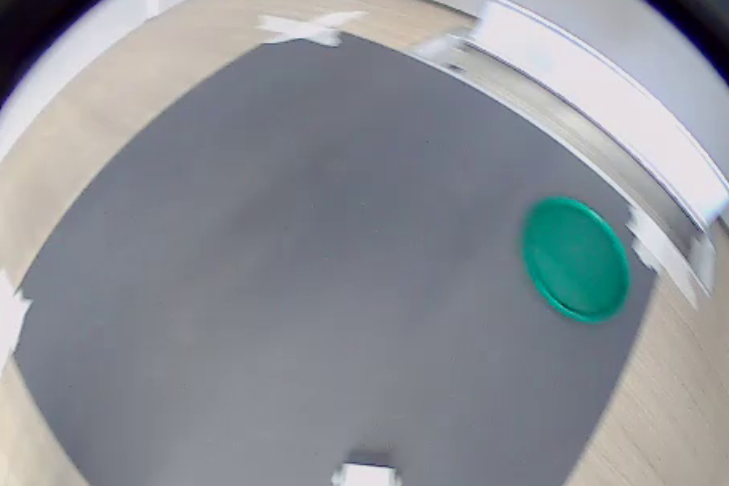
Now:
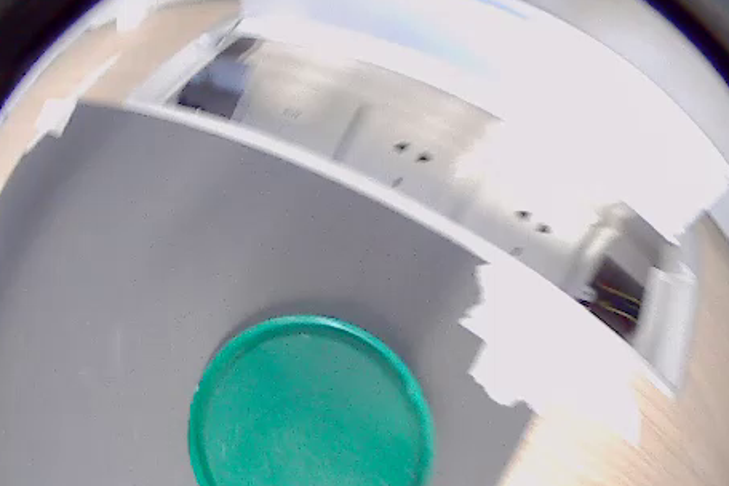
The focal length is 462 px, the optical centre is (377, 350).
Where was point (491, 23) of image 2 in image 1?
[625, 95]
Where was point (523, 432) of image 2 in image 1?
[655, 281]
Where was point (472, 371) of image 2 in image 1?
[633, 247]
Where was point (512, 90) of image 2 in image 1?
[628, 133]
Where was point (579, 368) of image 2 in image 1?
[670, 263]
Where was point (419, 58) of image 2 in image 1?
[582, 103]
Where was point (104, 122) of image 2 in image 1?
[393, 58]
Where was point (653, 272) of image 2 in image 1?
[692, 241]
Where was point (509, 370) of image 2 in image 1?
[647, 251]
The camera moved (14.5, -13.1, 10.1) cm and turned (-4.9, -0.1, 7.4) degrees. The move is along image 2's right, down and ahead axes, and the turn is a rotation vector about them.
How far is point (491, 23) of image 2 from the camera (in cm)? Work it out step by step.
In image 1: (625, 95)
Lens distortion: too large to triangulate
Depth by eye ≈ 14.5 cm
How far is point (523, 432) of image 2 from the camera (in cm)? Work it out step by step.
In image 1: (655, 281)
Lens distortion: too large to triangulate
Depth by eye ≈ 16.0 cm
